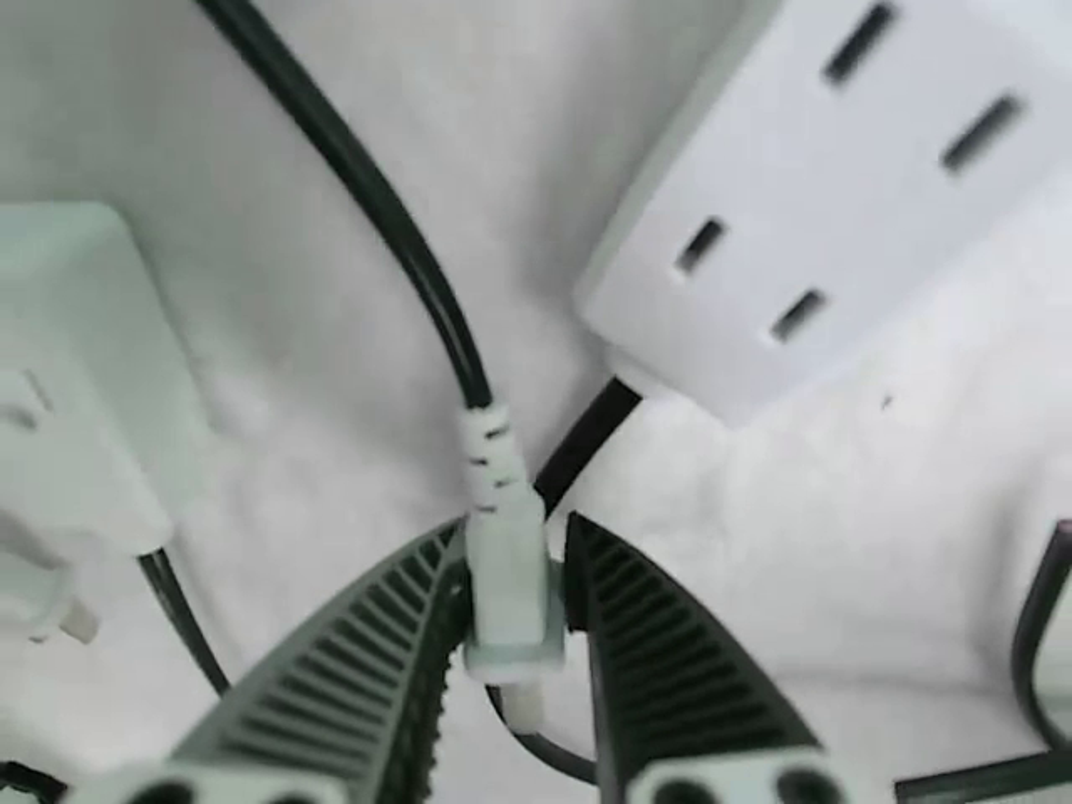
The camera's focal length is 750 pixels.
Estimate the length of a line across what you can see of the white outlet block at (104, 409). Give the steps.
Physical size ≈ 5.8 cm
Edges: (104, 206), (104, 536)
Size in the image = 536 - 206 = 330 px
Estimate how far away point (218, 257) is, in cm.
12.6
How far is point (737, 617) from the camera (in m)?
0.15
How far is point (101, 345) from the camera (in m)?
0.11
